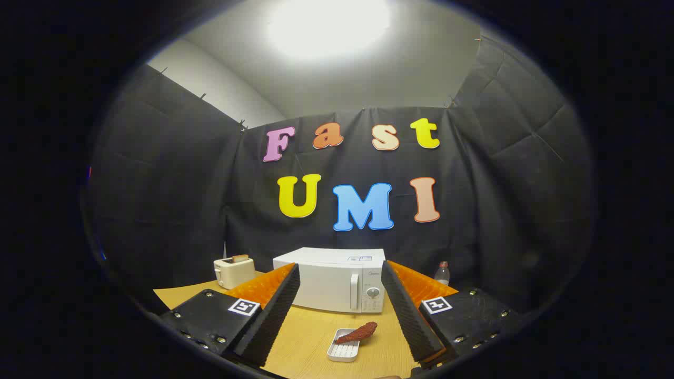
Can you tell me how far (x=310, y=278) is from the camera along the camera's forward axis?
20.05 inches

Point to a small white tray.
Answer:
(343, 349)

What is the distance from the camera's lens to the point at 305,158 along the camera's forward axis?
113.7 centimetres

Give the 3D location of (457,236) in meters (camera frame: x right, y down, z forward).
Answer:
(0.649, 0.257, 0.792)

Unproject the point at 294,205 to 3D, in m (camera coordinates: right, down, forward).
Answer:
(-0.298, 0.063, 1.056)

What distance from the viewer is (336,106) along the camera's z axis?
8.124ft

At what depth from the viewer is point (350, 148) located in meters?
1.091

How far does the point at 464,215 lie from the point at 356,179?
2.275 feet

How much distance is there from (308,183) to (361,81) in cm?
199.5

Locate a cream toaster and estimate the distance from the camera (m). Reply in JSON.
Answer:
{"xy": [233, 271], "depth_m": 0.591}

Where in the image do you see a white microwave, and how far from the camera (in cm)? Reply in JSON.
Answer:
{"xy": [331, 281], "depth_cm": 49.4}

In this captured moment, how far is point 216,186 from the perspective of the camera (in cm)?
100.6

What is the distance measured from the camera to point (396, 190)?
961 millimetres

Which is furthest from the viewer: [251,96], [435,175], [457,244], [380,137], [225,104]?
[251,96]

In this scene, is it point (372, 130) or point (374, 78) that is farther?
point (374, 78)

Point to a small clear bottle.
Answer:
(442, 273)

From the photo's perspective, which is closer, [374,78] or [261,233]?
[261,233]

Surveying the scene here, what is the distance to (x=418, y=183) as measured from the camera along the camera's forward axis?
37.17 inches

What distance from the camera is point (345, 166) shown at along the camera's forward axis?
1.060 m

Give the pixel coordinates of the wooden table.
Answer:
[310,337]

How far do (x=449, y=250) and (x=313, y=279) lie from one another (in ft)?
2.501

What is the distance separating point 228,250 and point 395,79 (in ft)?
9.492
